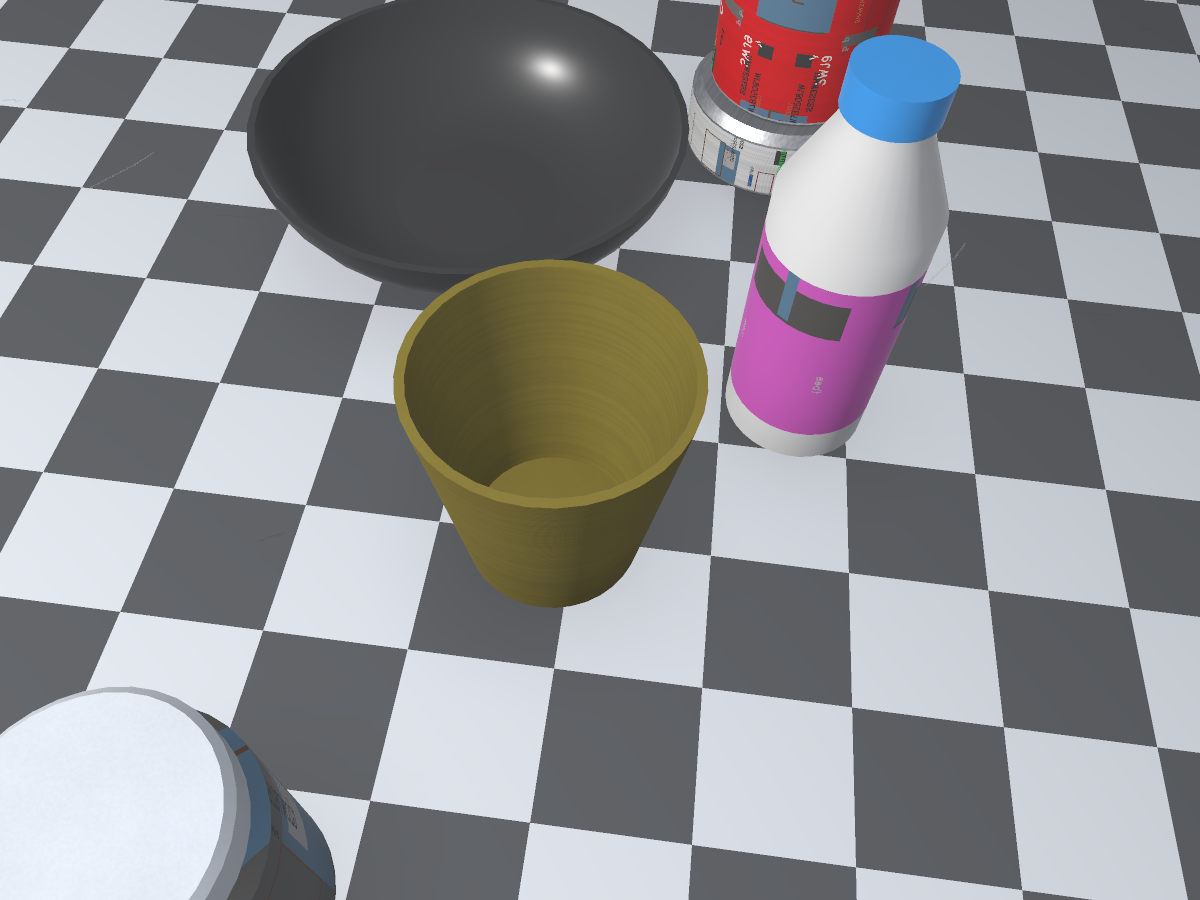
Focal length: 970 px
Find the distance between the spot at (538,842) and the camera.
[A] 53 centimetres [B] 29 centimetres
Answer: B
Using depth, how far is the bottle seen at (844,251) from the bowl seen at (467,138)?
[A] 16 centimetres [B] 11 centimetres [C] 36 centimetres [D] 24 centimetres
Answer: D
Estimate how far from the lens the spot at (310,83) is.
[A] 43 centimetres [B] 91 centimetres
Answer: A
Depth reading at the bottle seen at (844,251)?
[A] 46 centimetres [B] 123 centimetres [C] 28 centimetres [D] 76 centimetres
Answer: C
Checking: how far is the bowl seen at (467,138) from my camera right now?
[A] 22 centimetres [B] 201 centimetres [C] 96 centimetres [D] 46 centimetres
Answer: D
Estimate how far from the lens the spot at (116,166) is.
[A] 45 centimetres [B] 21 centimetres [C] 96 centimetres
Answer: A
